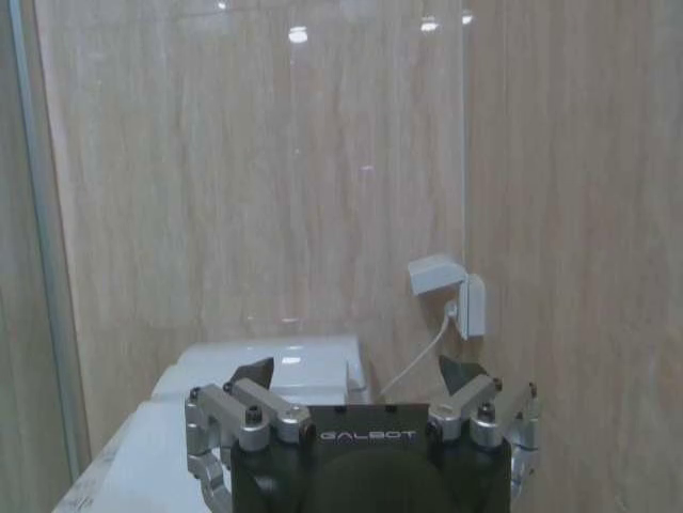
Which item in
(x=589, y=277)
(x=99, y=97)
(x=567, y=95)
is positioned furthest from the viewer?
(x=99, y=97)

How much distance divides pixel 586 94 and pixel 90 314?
3.743 ft

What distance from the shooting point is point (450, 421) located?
0.13 m

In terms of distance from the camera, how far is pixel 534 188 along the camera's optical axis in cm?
52.3

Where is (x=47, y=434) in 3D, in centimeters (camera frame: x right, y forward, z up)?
(-78.8, 91.1, -34.0)

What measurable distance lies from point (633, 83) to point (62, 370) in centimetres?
124.7

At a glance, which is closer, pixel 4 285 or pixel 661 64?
pixel 661 64

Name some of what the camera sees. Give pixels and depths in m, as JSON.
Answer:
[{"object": "wall socket", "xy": [476, 307], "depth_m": 0.732}]

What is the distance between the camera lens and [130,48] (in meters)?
0.89

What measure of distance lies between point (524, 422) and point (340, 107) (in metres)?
0.77

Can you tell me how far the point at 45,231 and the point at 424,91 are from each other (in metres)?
1.00

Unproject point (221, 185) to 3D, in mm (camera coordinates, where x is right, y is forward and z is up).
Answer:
(-314, 879, 148)

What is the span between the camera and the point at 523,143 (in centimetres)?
55.1

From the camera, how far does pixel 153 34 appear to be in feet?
2.92

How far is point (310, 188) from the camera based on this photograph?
0.87 m

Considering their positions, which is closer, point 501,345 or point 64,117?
point 501,345

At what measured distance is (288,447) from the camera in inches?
5.12

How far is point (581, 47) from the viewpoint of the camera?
16.18 inches
